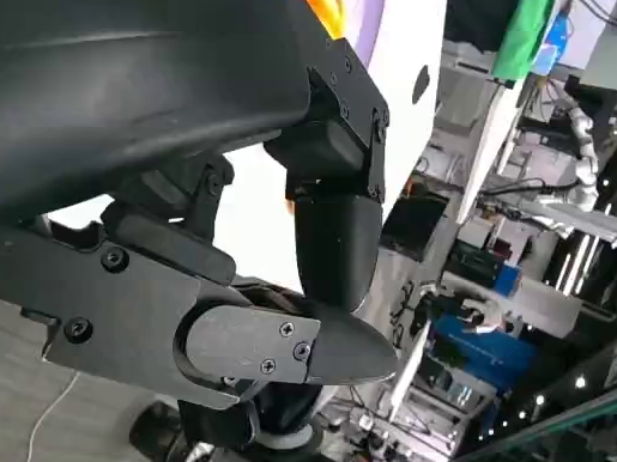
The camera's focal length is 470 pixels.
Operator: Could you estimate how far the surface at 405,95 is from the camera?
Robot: About 25 inches from the camera.
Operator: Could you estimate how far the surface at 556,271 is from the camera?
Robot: About 201 inches from the camera.
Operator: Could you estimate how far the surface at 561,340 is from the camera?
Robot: About 195 inches from the camera.
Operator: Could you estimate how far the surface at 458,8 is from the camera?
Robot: About 36 inches from the camera.
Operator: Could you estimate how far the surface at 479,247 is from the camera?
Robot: About 206 inches from the camera.
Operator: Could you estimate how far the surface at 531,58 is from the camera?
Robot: About 38 inches from the camera.
